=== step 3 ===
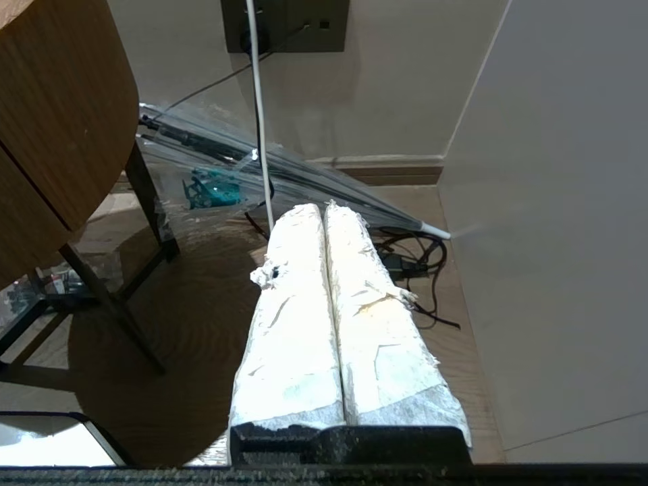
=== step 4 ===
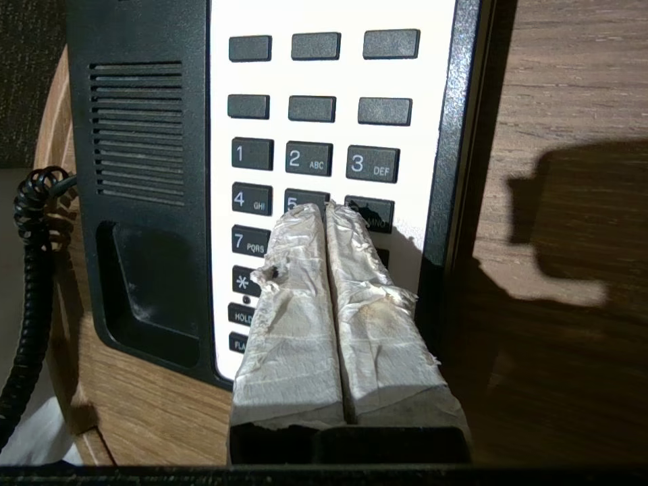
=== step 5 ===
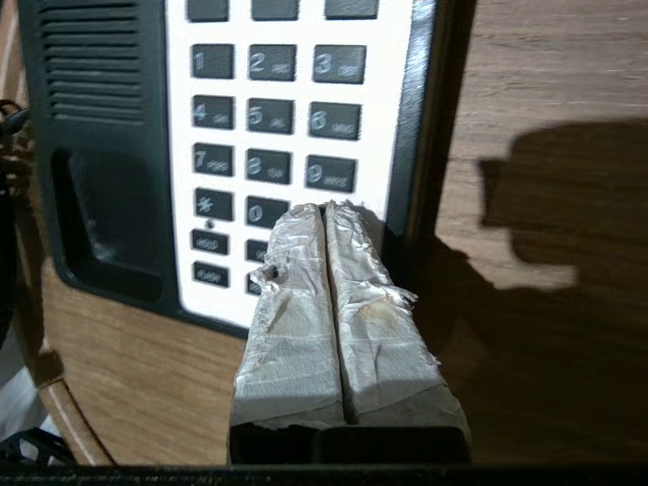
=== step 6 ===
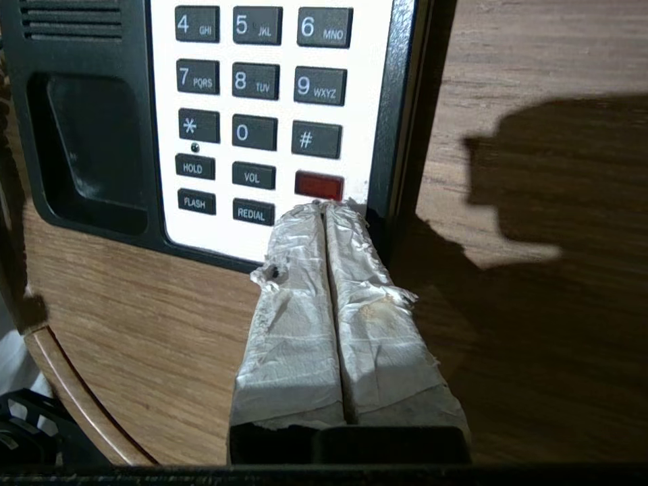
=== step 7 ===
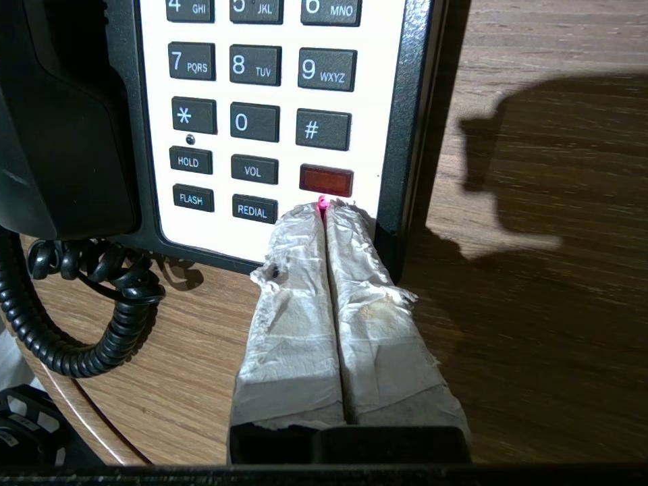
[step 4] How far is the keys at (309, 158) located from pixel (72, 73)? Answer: 10.4 cm
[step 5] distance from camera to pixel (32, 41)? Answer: 14.9 cm
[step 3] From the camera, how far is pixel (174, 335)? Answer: 75.8 cm
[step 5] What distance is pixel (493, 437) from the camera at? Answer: 17.2 cm
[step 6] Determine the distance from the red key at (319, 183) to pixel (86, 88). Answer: 9.8 cm
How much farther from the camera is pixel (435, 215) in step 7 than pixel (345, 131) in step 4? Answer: 2.5 cm
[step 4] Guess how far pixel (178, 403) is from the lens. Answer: 22.9 cm
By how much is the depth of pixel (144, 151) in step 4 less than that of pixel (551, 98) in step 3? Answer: 37.5 cm
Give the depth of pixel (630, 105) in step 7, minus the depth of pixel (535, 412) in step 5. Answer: -3.4 cm
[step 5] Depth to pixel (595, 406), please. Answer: 15.8 cm
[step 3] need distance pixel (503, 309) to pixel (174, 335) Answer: 54.4 cm
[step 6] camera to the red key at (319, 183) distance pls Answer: 13.4 cm
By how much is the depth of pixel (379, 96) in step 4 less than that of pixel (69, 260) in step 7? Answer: 2.6 cm
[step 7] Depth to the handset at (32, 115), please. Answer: 11.3 cm
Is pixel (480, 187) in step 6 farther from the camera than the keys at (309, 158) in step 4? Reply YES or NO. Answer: YES
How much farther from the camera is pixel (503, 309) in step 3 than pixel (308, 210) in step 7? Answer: 53.8 cm
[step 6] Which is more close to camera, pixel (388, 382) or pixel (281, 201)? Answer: pixel (388, 382)
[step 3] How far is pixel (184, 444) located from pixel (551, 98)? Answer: 71.1 cm
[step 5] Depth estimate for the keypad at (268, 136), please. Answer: 13.3 cm
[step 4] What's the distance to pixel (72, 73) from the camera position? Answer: 16.0 cm
